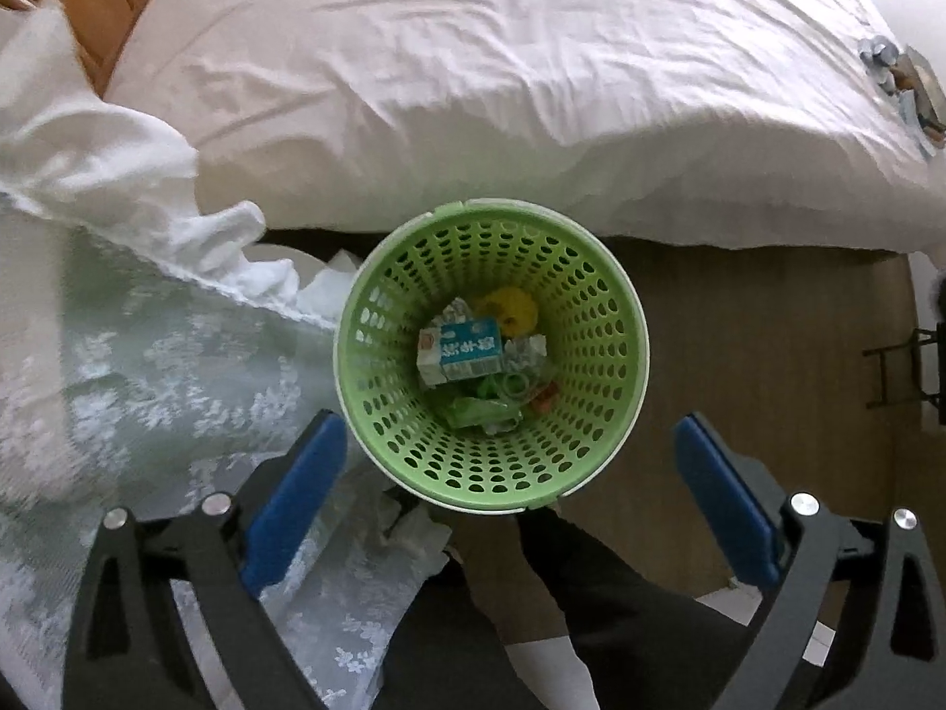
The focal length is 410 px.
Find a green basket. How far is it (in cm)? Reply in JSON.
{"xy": [604, 300], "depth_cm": 38.5}
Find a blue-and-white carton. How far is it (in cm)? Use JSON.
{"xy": [460, 353], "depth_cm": 49.8}
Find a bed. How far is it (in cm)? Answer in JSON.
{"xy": [517, 71], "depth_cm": 39.6}
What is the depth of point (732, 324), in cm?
88.8
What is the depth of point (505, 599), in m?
0.778
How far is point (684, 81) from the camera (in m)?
0.416
